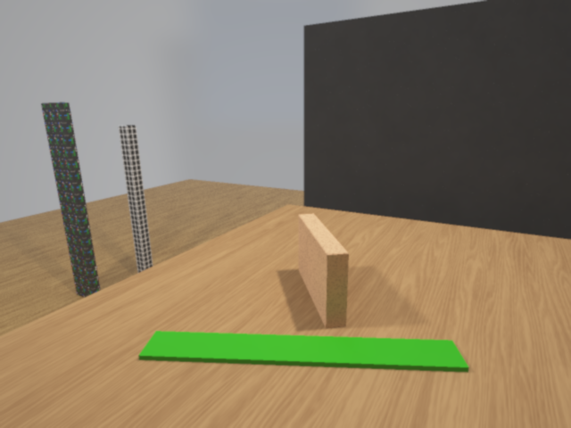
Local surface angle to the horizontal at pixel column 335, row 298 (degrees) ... 90°
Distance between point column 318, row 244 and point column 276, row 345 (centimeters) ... 9.4 cm
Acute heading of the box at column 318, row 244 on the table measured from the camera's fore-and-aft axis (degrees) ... 9°
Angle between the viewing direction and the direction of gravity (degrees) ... 74°
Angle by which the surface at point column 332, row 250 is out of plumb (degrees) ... 88°
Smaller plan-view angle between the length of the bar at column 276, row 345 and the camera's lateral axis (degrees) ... 4°
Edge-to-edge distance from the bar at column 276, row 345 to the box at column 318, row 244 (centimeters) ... 1.7 cm
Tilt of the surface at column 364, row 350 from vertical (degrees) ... 90°
